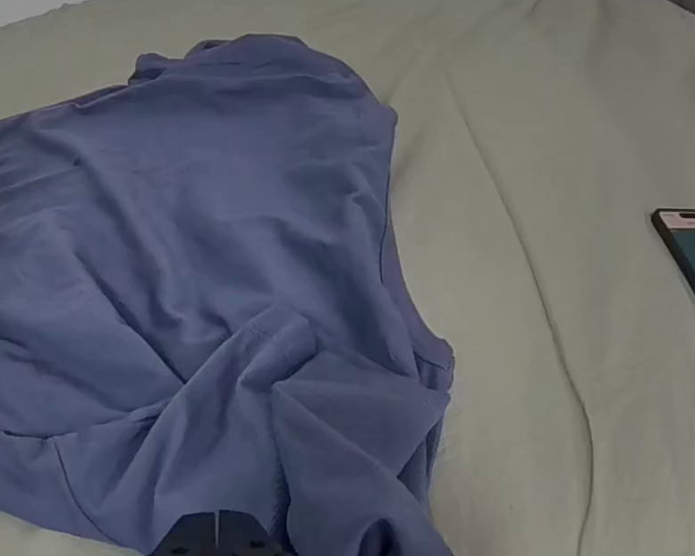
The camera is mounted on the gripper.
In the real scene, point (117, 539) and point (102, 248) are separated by 0.19 metres, point to point.
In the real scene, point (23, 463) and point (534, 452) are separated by 0.26 metres, point to point.
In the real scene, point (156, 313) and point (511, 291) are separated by 0.21 metres, point to point.
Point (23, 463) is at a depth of 0.21 metres.
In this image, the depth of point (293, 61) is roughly 0.46 metres.
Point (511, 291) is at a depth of 0.31 metres.
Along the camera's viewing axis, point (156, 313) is 0.28 metres out.
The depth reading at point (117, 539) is 0.20 metres.
